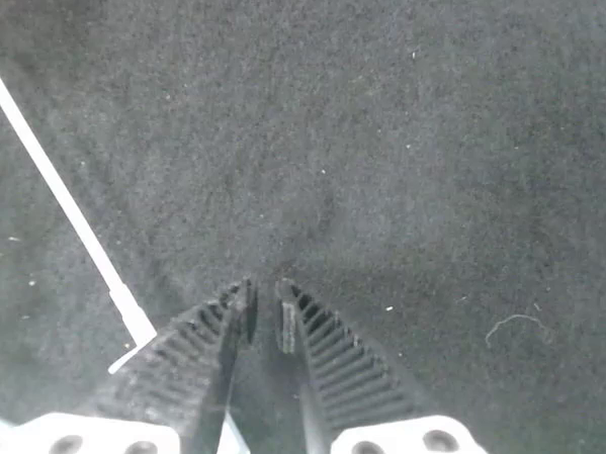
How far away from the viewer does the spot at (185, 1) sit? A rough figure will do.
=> ~157 mm
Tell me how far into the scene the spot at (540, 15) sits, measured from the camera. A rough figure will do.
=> ~165 mm
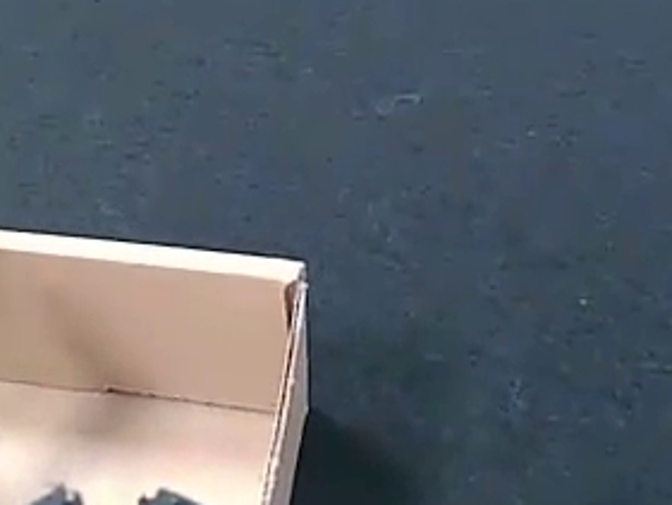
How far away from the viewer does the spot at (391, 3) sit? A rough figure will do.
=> ~382 mm
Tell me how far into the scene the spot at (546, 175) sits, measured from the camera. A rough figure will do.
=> ~329 mm
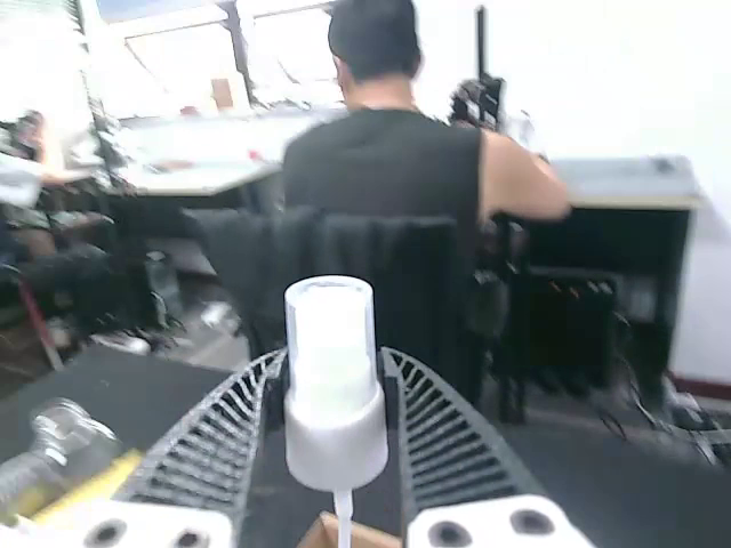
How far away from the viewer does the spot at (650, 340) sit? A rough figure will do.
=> ~1446 mm
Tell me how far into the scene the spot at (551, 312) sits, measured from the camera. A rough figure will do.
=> ~1458 mm
